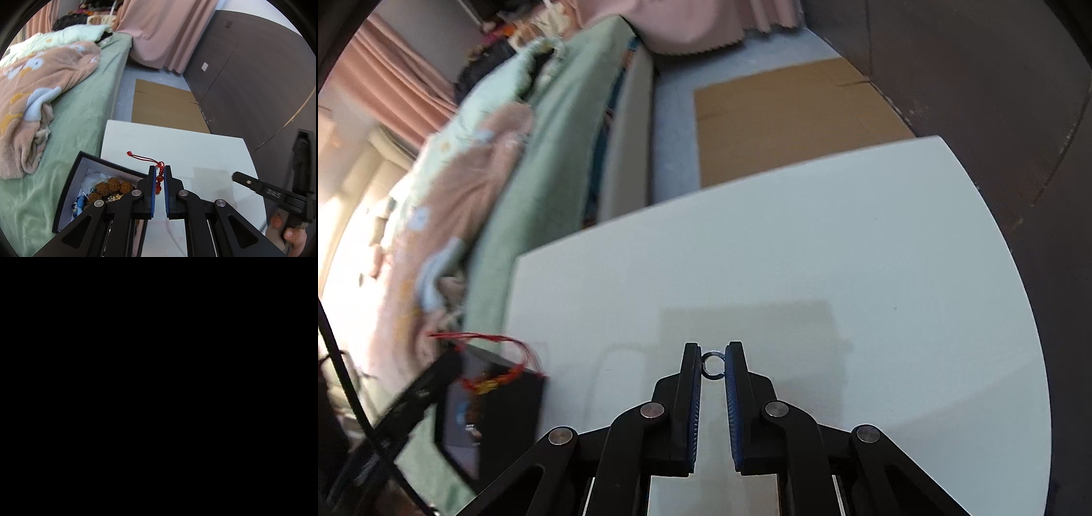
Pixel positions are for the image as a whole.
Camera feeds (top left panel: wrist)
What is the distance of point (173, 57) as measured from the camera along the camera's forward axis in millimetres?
1281

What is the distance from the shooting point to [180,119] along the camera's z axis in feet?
3.296

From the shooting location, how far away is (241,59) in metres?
0.639

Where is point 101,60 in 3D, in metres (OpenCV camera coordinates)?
(-0.246, -0.328, 0.400)

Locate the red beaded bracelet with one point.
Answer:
[159, 179]

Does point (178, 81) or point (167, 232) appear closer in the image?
point (167, 232)

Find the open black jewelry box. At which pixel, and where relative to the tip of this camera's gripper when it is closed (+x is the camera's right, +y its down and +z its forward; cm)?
[68, 190], offset (-10.8, 2.8, -2.5)

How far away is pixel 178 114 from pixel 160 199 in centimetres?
91.6

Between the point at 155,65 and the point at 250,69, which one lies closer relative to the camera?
the point at 250,69

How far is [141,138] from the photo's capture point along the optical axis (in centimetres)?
24.4

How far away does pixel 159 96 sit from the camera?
3.623 ft

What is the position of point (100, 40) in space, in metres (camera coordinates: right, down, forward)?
(-0.351, -0.580, 0.493)

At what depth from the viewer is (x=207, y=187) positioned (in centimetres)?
22.6

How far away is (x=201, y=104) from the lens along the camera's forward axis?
1.171 metres

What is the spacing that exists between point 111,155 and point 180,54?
5.052 ft

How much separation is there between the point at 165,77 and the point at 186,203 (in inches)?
61.25

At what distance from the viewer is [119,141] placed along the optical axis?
0.730 feet

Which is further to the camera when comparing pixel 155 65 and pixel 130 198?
pixel 155 65

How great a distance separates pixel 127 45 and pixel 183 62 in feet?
3.060

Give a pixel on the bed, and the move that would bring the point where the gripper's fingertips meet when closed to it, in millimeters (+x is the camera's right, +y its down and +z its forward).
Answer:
[79, 118], offset (-172, -75, 91)
